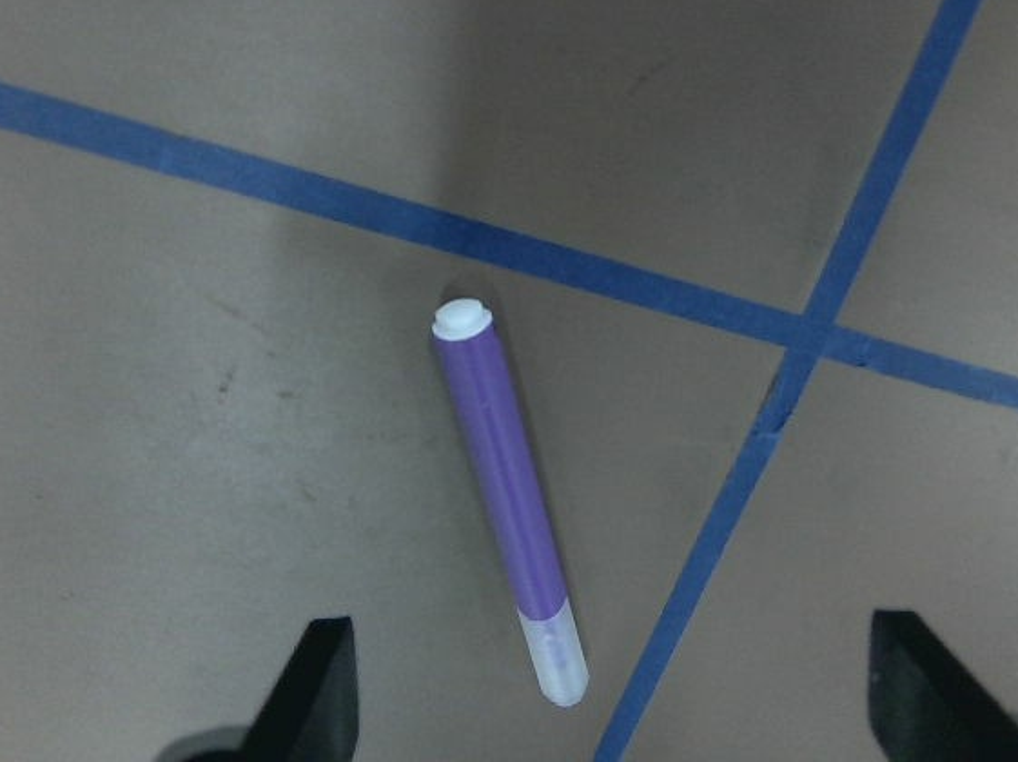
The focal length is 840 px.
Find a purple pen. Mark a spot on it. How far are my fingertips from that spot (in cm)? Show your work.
Where the fingertips would meet: at (607, 631), depth ≈ 16.0 cm
Purple pen: at (478, 381), depth ≈ 21.3 cm
Forward = object depth − fingertip depth = 21.3 − 16.0 = 5.3 cm
Right of the fingertips ≈ -2.9 cm
Down from the fingertips ≈ -4.4 cm
Total distance = √(forward² + right² + down²) = √(5.3² + (-2.9)² + (-4.4)²) = 7.5 cm
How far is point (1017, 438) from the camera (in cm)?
25.9
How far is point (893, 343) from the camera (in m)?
0.24
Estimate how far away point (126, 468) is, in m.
0.22
